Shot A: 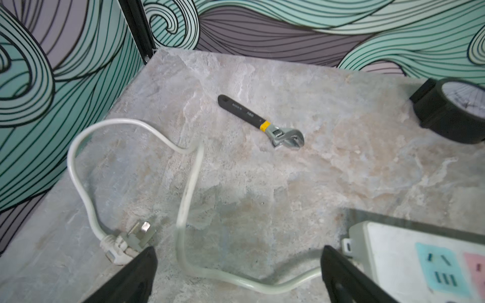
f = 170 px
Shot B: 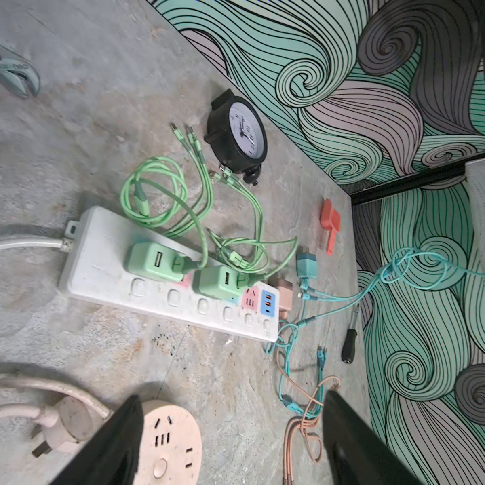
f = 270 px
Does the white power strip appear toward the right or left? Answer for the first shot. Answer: Right.
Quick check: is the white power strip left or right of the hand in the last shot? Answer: Left.
